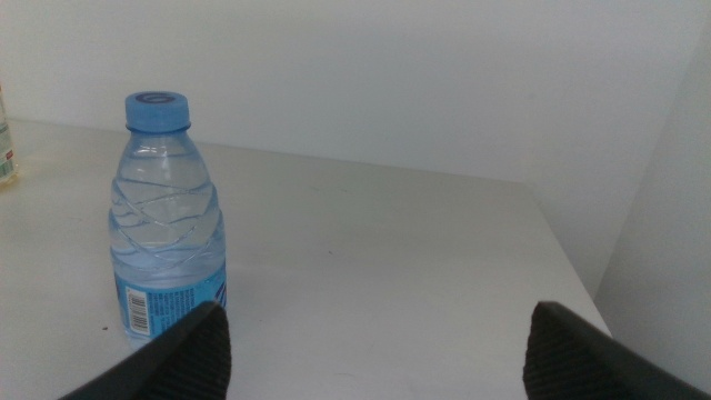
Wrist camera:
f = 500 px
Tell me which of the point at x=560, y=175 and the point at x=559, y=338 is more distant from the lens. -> point at x=560, y=175
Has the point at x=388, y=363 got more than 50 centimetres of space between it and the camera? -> No
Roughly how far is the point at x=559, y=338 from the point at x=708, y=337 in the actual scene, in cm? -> 51.0
